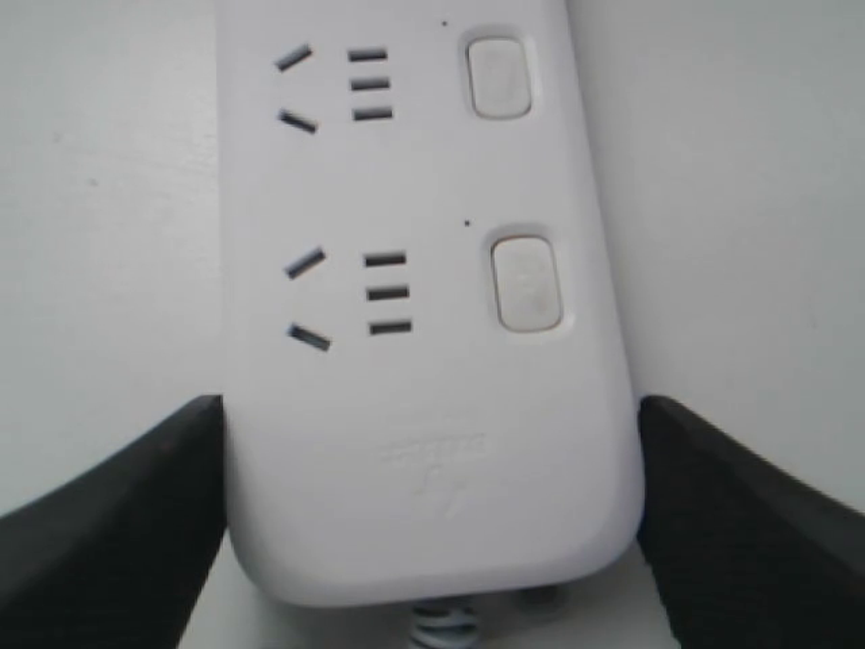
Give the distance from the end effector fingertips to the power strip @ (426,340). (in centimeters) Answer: 2.7 centimeters away.
